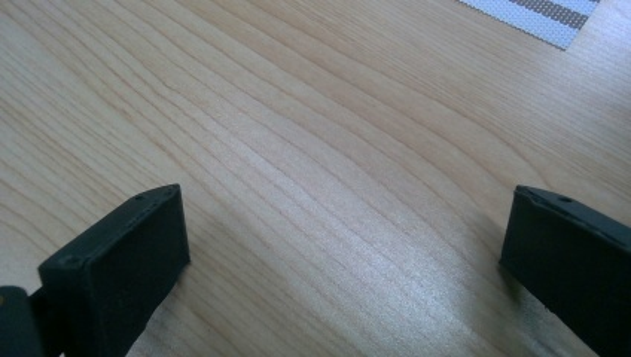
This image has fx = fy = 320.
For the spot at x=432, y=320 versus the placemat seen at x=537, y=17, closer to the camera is the spot at x=432, y=320.
